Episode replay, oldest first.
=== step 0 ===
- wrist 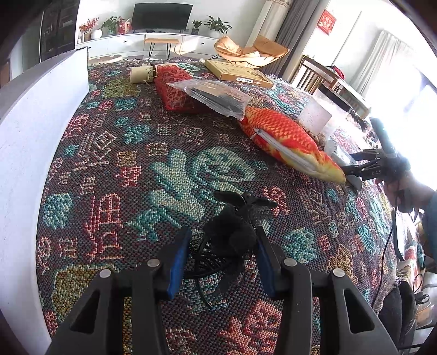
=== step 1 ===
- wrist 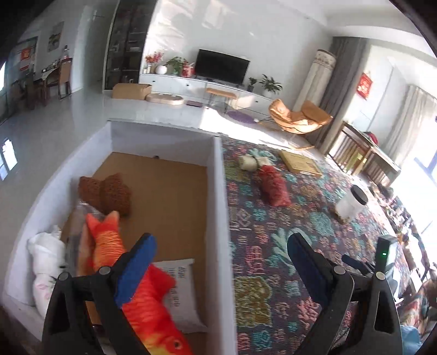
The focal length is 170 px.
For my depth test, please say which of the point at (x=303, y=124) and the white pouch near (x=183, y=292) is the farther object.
the point at (x=303, y=124)

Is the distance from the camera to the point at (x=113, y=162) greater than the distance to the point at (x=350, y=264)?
yes

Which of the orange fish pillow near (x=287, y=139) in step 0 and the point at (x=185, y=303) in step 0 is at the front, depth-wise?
the point at (x=185, y=303) in step 0

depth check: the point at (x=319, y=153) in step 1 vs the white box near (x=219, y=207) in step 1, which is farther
the point at (x=319, y=153) in step 1

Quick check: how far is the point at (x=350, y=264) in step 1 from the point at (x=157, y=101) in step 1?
107.3 inches

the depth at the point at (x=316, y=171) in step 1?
23.7 inches

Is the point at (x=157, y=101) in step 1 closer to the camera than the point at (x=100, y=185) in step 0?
no

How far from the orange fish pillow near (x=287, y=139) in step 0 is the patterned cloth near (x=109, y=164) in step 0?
8.2 inches

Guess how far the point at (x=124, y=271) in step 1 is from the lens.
2.6 inches

